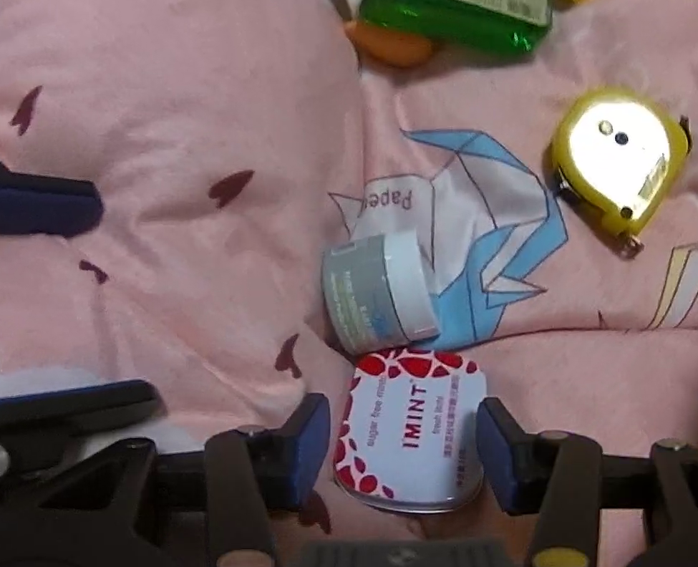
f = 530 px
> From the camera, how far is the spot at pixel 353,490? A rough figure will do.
15 cm
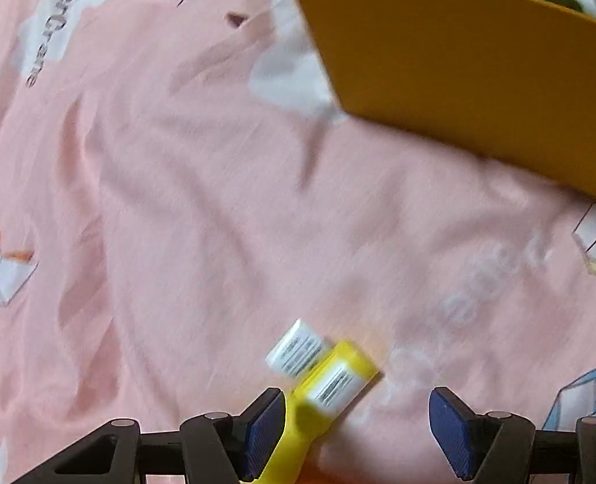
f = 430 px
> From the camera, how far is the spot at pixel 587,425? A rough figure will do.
8 cm
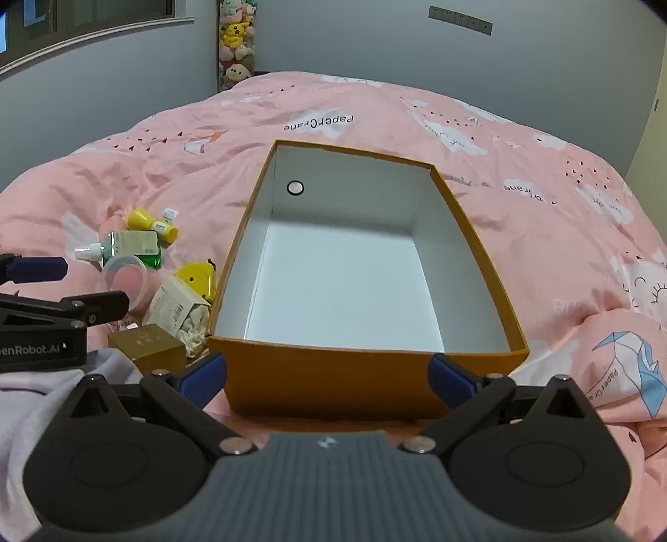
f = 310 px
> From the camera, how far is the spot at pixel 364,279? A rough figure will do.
37 cm
